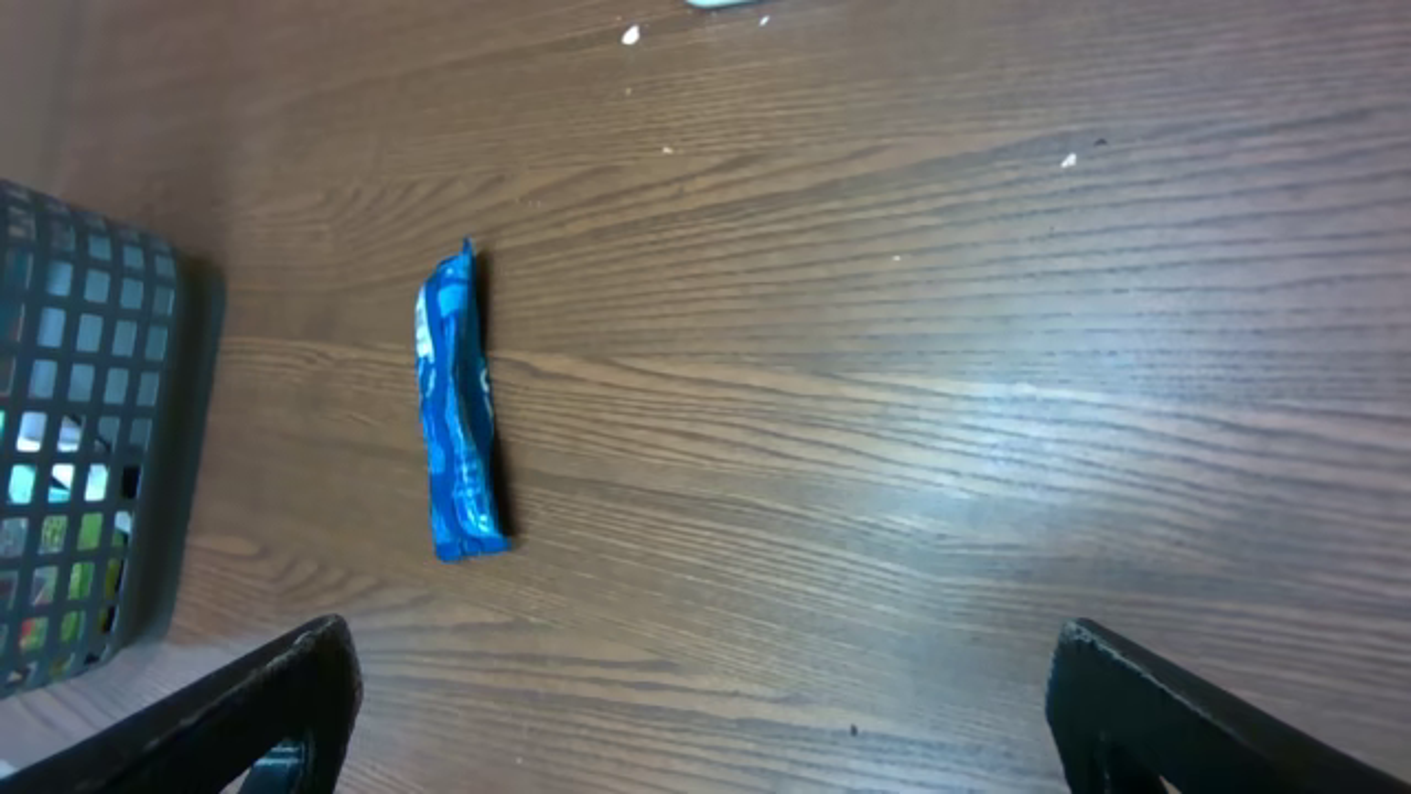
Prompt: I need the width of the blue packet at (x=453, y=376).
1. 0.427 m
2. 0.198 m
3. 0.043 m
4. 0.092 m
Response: 3

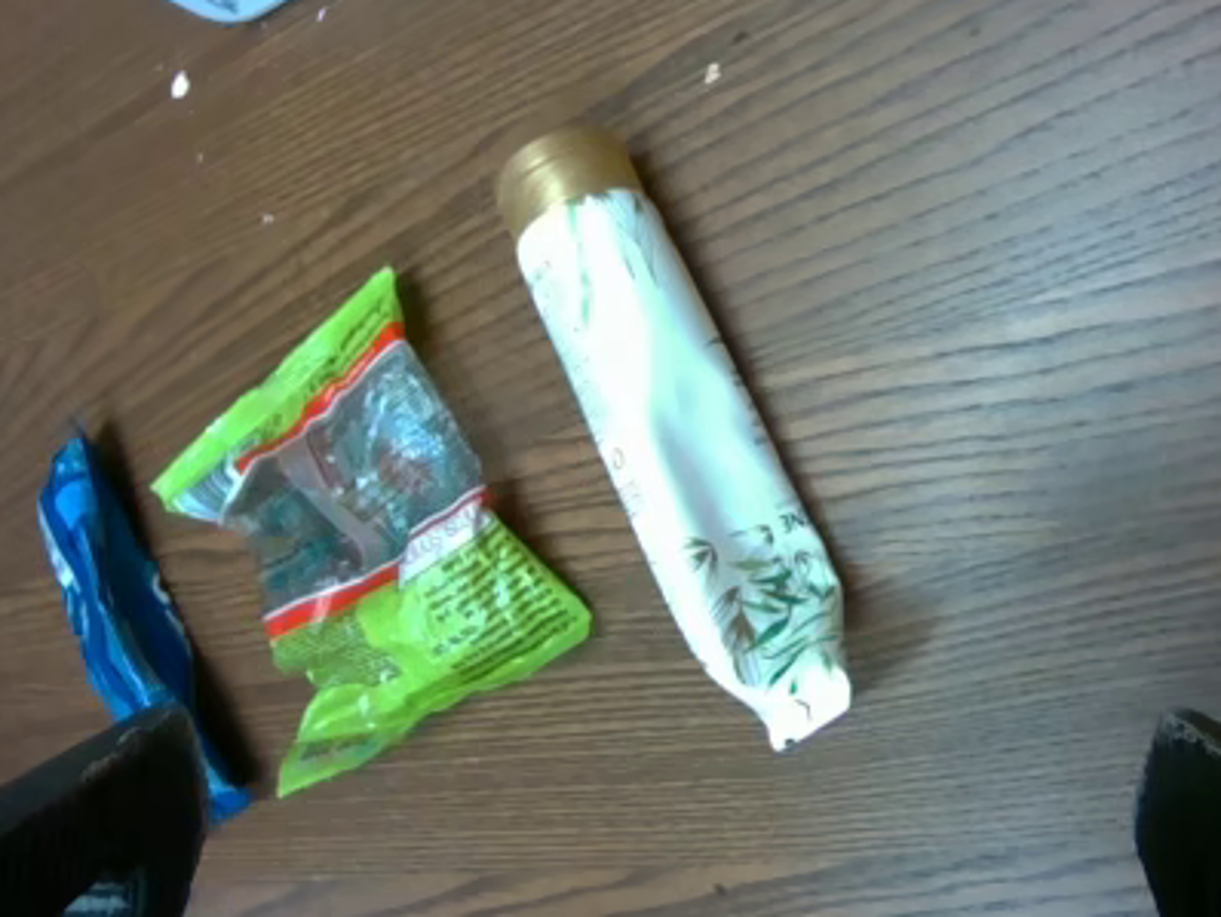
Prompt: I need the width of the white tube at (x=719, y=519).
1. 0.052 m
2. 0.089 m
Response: 1

